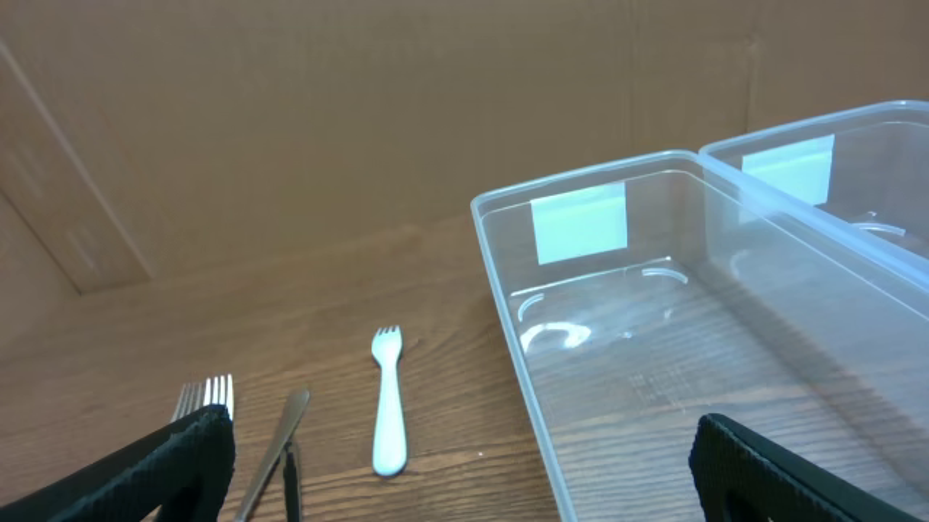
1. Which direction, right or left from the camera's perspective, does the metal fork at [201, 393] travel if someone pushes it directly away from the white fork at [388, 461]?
Left.
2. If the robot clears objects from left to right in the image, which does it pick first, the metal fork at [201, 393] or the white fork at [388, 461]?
The metal fork.
